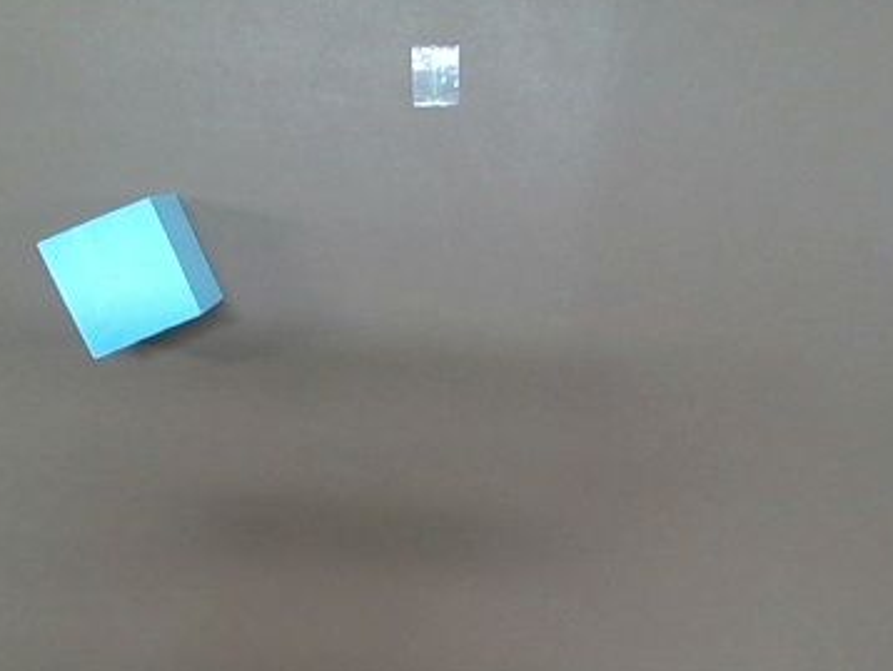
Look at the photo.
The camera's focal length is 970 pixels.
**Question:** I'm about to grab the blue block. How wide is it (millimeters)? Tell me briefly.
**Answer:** The blue block: about 71mm.

